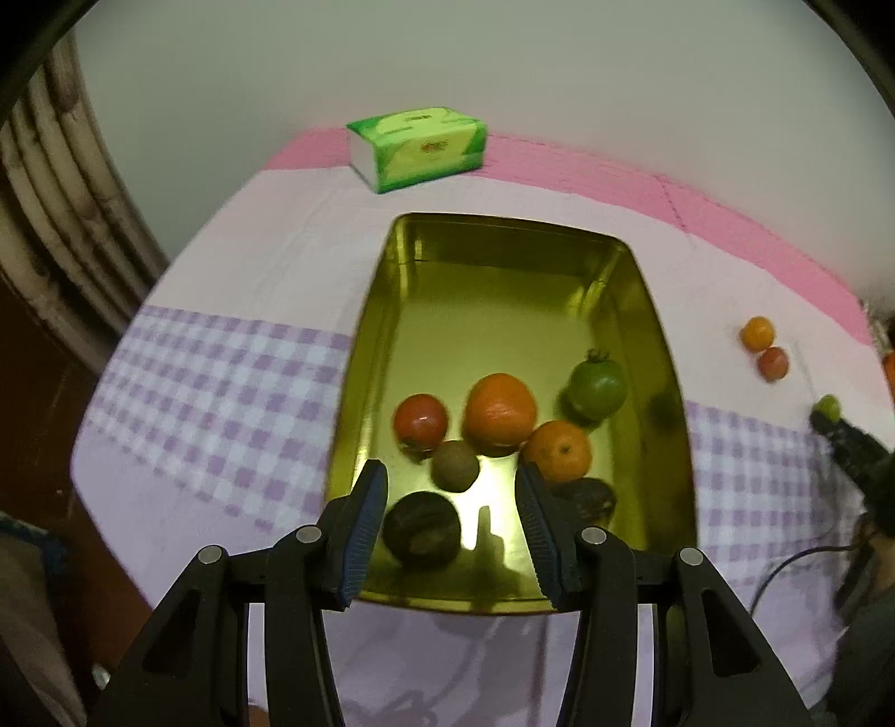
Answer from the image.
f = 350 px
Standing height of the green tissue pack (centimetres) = 6.4
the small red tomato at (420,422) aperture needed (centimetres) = 3.0
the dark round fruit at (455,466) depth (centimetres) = 16.8
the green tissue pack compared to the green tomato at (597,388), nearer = green tomato
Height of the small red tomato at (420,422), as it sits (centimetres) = 2.7
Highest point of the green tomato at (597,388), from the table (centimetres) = 3.1
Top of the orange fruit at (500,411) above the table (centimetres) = 3.3
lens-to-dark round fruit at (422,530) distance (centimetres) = 14.5
